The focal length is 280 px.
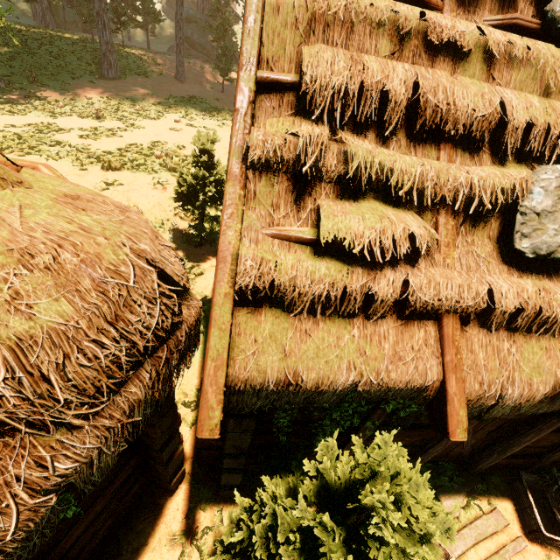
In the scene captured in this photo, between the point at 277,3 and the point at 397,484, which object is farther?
the point at 277,3

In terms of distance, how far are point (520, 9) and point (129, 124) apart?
1781cm

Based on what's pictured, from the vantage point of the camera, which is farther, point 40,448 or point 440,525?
point 440,525

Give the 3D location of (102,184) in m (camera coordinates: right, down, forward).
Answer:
(-6.21, -3.36, 9.82)

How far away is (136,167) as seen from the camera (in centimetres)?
1089

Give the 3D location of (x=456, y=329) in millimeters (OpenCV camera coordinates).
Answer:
(1612, 452, 2561)

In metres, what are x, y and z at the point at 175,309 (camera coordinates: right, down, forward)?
(-0.79, 0.22, 2.12)

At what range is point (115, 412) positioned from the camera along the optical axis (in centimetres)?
166

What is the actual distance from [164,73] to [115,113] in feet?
30.7

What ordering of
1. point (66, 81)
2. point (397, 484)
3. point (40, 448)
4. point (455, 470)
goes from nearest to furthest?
point (40, 448), point (397, 484), point (455, 470), point (66, 81)

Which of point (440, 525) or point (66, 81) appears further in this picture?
point (66, 81)

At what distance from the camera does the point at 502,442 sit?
15.5 feet

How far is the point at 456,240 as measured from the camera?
280 centimetres

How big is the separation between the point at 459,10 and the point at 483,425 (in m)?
5.56

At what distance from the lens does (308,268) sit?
2.30m

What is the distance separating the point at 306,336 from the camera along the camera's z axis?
2416 millimetres

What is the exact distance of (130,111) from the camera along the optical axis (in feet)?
58.7

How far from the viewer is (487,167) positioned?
2936mm

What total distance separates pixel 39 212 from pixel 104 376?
3.19ft

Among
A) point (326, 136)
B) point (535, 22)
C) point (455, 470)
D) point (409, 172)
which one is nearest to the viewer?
point (326, 136)

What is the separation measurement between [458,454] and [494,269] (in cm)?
427

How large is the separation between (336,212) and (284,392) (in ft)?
5.36

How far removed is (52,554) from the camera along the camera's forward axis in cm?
276
